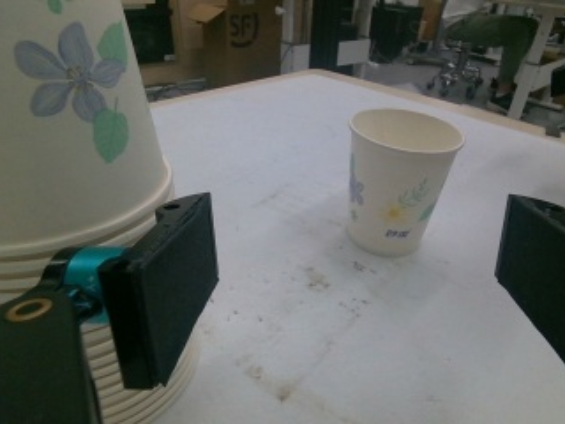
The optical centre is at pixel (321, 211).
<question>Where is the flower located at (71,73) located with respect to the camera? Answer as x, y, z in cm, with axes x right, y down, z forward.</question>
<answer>-5.8, -3.2, 8.8</answer>
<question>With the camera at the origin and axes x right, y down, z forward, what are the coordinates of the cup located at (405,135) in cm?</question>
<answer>5.8, -5.2, 26.5</answer>
